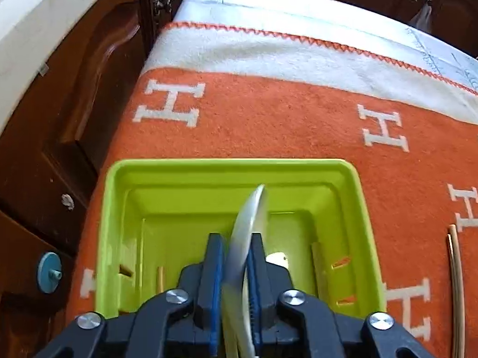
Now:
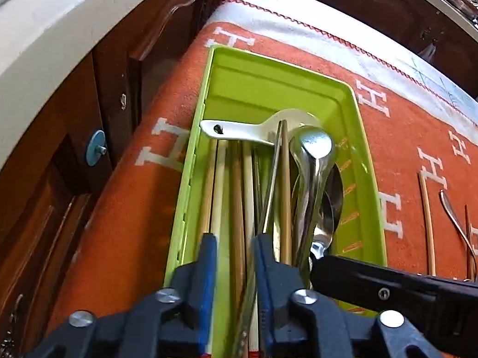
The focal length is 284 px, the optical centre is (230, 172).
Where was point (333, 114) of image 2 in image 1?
[327, 206]
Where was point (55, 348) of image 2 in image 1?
on the gripper
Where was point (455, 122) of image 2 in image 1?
out of view
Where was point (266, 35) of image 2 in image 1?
[222, 71]
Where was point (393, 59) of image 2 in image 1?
[397, 49]
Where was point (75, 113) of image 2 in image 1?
[1, 268]
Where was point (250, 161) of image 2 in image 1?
hidden
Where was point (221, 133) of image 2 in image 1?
hidden
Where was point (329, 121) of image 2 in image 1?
[323, 216]
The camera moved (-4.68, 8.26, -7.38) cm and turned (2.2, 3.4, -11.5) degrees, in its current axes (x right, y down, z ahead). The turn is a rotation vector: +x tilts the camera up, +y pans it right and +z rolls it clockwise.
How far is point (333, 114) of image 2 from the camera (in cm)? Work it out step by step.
In image 1: (327, 206)
Lens distortion: too large to triangulate
Depth by eye: about 22.3 cm
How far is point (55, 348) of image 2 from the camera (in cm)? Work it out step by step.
In image 1: it moves with the camera, so can't triangulate
Depth by eye: about 5.3 cm
